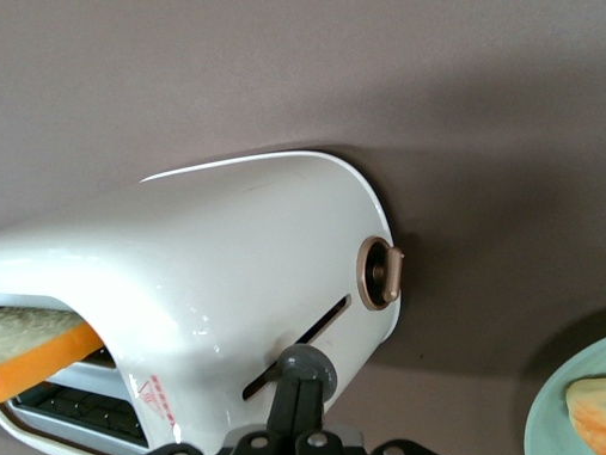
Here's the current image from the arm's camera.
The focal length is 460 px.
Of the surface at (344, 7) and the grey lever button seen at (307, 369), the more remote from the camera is the surface at (344, 7).
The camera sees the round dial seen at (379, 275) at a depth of 0.241 m.
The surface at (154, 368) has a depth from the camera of 0.165 m.
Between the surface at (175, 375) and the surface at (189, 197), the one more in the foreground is the surface at (175, 375).
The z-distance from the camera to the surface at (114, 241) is 0.179 m.
